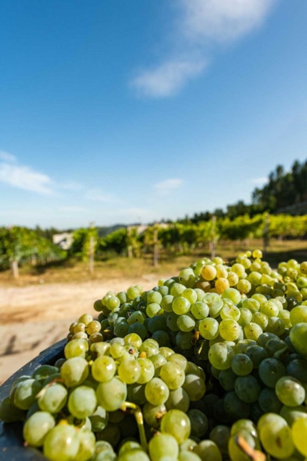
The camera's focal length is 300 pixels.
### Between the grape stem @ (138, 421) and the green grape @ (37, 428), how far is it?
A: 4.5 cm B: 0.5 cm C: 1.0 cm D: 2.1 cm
A

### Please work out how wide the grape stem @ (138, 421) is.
0.3 cm

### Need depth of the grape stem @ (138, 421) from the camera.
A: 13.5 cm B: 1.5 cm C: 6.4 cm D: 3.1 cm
A

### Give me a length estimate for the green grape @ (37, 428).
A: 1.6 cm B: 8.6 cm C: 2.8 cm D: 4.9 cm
A

